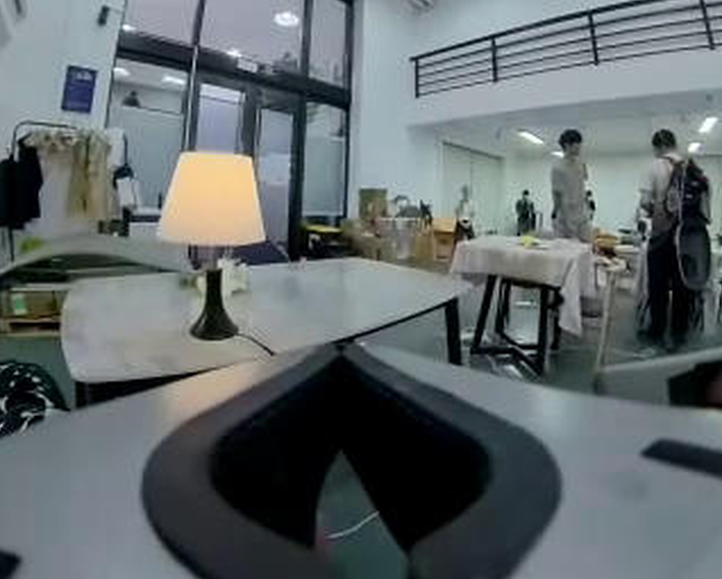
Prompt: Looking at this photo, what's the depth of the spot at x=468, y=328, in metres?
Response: The camera is 2.801 m from the spot at x=468, y=328.

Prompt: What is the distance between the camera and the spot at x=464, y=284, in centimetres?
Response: 120.8 cm from the camera.

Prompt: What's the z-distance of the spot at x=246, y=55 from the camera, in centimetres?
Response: It's 354.4 cm away.

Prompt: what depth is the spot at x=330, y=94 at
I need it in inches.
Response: Close to 179.8 in.

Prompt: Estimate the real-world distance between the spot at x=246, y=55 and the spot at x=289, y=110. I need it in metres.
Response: Estimated: 0.981 m.

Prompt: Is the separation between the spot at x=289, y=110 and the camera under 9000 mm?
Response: Yes.

